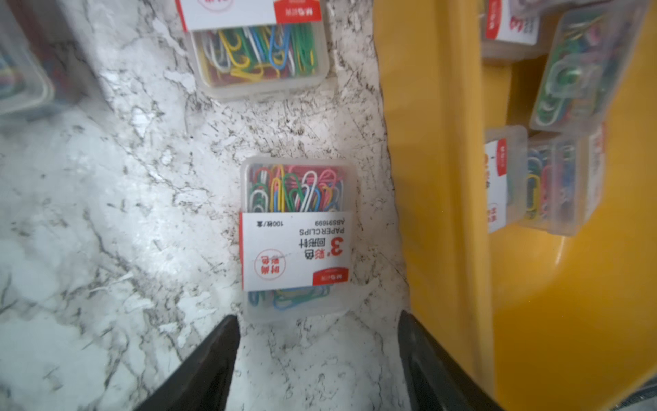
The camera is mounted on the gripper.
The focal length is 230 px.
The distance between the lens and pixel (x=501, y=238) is 16.8 centimetres.
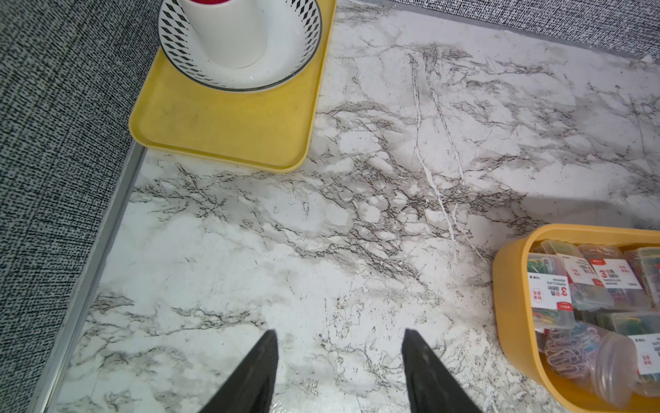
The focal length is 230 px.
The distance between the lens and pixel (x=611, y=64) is 38.5 centimetres.
